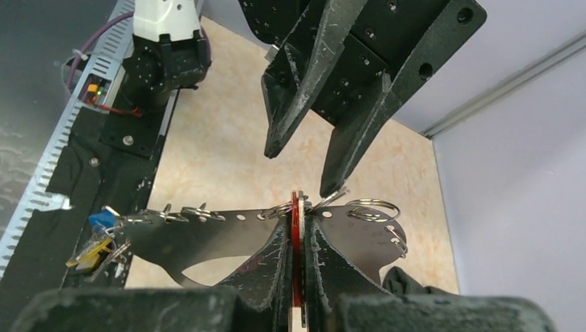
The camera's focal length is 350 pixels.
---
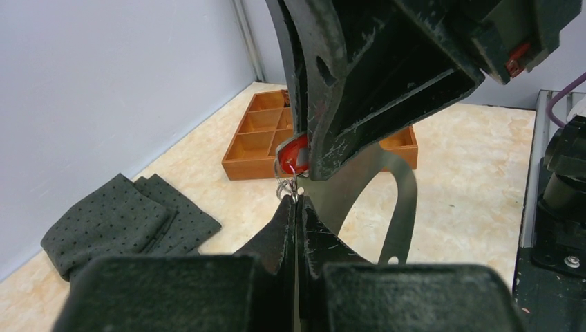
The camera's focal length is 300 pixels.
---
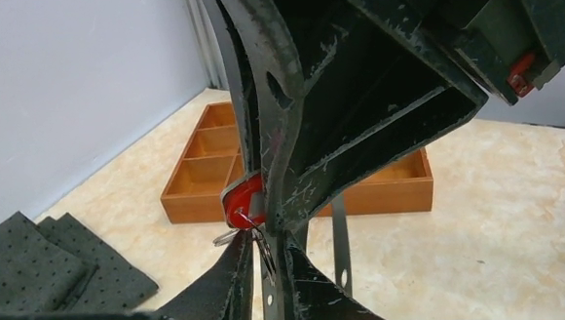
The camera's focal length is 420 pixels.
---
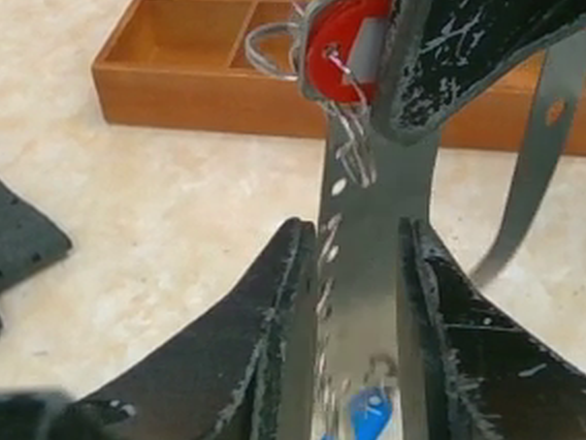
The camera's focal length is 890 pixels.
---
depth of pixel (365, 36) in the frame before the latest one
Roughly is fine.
~10 centimetres
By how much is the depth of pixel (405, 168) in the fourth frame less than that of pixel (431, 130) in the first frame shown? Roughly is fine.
86 centimetres
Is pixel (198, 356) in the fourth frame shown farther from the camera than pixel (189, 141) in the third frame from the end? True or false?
false
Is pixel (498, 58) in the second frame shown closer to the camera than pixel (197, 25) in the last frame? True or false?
true
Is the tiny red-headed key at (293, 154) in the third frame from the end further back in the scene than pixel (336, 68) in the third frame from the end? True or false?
true
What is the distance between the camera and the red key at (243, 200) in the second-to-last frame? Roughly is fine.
~13 centimetres
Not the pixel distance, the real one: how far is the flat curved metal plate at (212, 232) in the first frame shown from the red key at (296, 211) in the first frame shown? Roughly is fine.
~5 centimetres
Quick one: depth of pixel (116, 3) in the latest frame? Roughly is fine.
~72 centimetres
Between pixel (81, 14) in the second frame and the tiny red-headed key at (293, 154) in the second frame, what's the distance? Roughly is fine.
~64 centimetres
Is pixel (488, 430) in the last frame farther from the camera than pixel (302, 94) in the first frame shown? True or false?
false
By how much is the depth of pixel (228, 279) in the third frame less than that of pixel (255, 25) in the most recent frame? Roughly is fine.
52 centimetres
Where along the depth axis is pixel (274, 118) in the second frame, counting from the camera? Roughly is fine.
~68 centimetres
